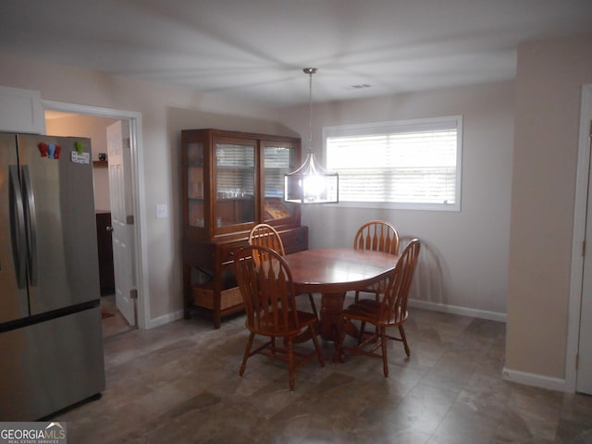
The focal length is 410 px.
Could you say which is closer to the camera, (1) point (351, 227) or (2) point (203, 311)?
(2) point (203, 311)

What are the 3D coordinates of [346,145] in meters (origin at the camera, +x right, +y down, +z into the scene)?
(0.60, -0.91, 4.88)

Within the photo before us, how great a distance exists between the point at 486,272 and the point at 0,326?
3964 mm

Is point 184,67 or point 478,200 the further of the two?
point 478,200

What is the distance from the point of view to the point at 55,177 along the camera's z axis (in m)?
2.42

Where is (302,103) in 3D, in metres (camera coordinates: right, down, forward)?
(0.08, -1.43, 4.91)

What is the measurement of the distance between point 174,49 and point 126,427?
242cm

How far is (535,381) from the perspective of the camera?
2.79 m

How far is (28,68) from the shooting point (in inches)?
117

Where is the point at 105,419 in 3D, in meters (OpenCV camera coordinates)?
(-1.14, 1.18, 2.44)

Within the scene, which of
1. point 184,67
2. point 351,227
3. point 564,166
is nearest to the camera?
point 564,166

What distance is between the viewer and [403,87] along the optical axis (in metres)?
4.05

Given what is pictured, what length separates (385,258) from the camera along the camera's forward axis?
11.8ft

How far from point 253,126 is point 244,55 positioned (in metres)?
2.04

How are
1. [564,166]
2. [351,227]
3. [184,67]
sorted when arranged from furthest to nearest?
[351,227] > [184,67] > [564,166]

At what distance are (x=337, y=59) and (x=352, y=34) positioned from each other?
1.79 feet

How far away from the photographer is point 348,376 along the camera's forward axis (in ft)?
9.67

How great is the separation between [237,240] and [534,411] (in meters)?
2.73

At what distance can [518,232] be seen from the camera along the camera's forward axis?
278cm

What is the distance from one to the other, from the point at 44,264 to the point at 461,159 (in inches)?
145

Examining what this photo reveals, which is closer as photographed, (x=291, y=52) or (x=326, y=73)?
(x=291, y=52)

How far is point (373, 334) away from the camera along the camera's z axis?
3516mm

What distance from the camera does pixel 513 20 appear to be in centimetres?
230
